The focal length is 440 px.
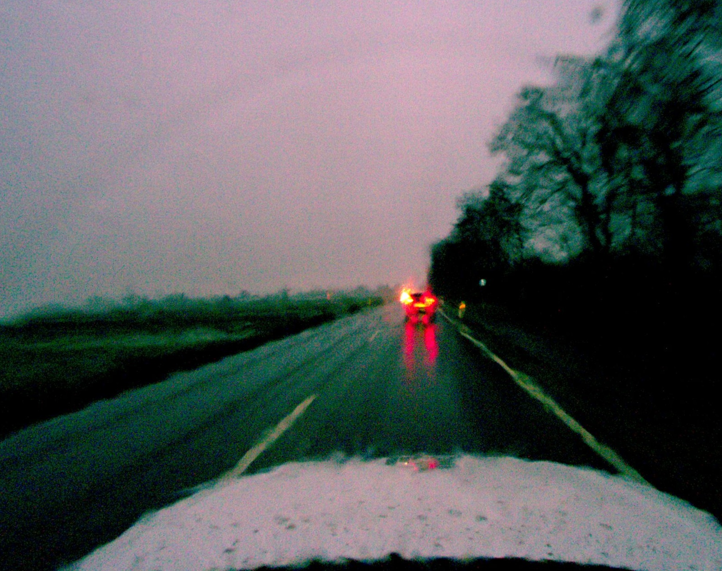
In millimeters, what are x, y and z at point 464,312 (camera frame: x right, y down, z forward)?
(6540, 1670, 26705)

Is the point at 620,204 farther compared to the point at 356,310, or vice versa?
the point at 356,310

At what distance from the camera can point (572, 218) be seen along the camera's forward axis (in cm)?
2625

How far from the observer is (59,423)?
6632 millimetres

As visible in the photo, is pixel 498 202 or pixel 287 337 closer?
pixel 287 337

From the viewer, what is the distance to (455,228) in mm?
47781

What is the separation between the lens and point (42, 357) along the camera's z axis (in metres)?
28.4

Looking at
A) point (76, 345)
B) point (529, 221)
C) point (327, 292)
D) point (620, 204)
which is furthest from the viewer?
point (327, 292)

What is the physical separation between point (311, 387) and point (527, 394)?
11.2 feet

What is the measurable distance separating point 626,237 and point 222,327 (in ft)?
111

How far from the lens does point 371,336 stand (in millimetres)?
15390

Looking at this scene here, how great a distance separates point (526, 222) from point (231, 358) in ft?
69.9

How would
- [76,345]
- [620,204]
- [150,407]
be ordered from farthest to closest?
[76,345], [620,204], [150,407]

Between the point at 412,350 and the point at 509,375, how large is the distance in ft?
50.8

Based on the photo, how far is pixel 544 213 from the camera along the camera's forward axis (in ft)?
94.0

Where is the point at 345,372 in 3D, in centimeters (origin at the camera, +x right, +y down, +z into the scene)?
(-25, 166, 857)

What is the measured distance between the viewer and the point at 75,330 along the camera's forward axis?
1951 inches

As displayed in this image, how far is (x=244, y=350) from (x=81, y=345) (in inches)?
1083

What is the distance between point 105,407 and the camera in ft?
24.7

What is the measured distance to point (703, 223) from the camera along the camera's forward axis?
7476 millimetres

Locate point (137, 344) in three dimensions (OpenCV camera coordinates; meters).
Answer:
(-16.03, 4.28, 34.42)

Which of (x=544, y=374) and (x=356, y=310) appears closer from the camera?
(x=544, y=374)

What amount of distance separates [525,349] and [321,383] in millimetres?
6890
